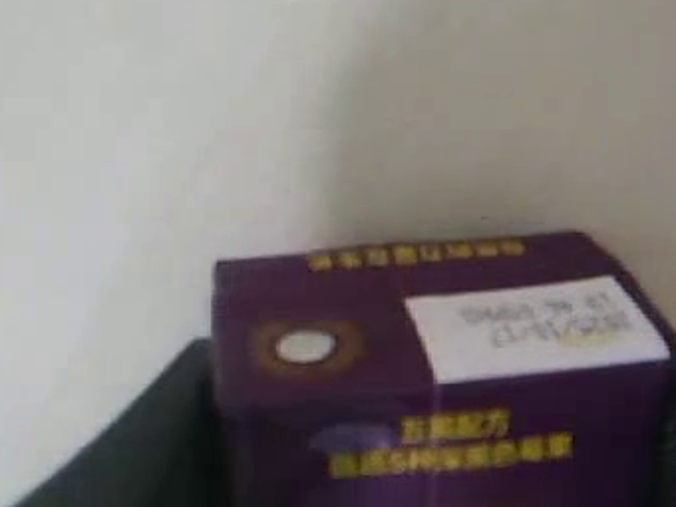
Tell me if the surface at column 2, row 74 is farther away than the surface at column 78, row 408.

nope

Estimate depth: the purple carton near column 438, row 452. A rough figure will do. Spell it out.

one hundred two millimetres

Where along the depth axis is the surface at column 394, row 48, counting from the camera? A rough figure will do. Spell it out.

one hundred sixteen millimetres

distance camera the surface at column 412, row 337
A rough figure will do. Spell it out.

one hundred seven millimetres

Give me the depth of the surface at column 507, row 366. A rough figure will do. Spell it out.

one hundred millimetres

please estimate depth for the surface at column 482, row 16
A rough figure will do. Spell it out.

one hundred fifteen millimetres

